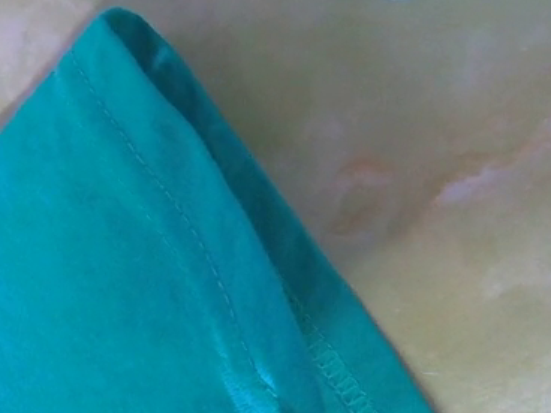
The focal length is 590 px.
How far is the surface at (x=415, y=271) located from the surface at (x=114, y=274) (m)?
0.071

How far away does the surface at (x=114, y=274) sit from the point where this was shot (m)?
0.142

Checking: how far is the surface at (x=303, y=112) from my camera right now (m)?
0.132

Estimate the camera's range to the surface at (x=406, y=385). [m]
0.129

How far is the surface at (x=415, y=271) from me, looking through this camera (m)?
0.128

